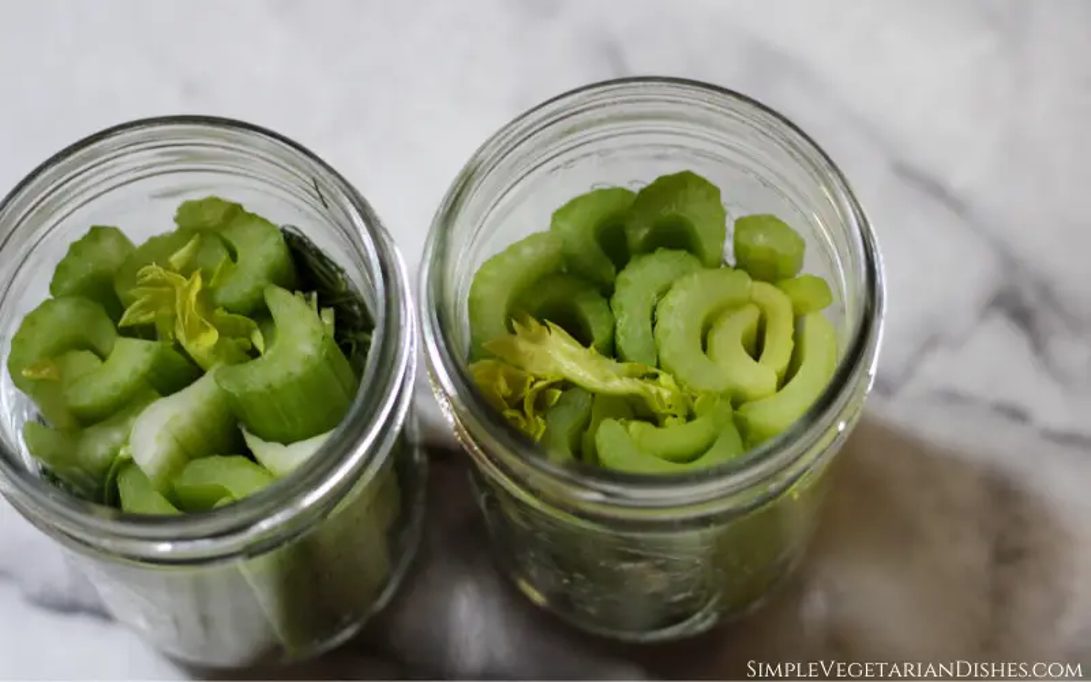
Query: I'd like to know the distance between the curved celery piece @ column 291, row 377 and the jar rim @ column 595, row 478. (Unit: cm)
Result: roughly 6.3 cm
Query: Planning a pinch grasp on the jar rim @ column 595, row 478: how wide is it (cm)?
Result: roughly 8.4 cm
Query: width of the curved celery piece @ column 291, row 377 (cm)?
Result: roughly 2.7 cm
